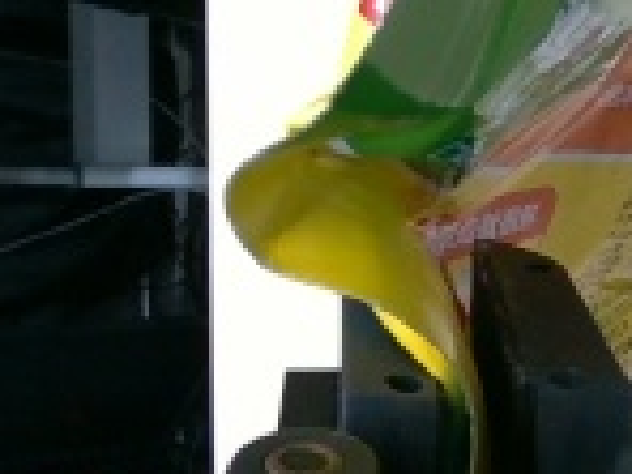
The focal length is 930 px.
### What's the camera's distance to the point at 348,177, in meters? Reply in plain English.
Roughly 0.09 m.

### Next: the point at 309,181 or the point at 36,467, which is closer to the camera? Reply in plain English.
The point at 309,181 is closest.

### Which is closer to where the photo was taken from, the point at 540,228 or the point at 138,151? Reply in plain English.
Closer: the point at 540,228

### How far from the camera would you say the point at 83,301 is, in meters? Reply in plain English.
The point at 83,301 sits about 2.00 m away.

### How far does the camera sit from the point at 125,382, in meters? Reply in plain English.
I'd say 1.95 m.

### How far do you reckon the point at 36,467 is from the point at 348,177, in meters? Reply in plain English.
About 2.00 m apart.

